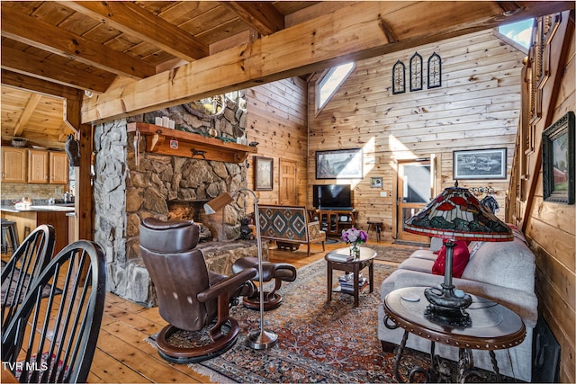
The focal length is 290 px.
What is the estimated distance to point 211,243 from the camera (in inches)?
171

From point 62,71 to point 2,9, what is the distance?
1080 millimetres

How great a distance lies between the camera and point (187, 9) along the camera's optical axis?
2119 mm

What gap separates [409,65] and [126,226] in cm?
692

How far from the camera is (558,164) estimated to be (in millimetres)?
1739

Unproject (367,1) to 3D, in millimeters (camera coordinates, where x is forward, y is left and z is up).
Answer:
(1715, -464, 1112)

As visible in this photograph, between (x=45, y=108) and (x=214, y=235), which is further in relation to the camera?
(x=45, y=108)

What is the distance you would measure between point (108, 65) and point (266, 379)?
115 inches

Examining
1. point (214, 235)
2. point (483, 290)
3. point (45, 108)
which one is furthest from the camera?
point (45, 108)

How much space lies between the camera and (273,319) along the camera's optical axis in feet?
9.20

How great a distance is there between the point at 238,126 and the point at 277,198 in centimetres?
248

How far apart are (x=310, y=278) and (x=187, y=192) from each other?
2.07m

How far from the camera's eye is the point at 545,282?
2.06m

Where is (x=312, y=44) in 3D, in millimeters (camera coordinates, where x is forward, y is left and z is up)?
(1910, -161, 958)

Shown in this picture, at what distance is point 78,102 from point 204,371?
3539mm

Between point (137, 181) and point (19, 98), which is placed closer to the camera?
point (137, 181)

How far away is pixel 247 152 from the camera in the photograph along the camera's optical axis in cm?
487

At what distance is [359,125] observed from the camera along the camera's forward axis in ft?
25.0

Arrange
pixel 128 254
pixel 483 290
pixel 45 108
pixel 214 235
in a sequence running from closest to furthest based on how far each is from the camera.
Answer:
pixel 483 290 < pixel 128 254 < pixel 214 235 < pixel 45 108

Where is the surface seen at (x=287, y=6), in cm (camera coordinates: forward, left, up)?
(199, 0, 126)

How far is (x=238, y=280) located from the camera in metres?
2.27

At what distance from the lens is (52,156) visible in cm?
667

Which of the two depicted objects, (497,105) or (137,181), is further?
(497,105)
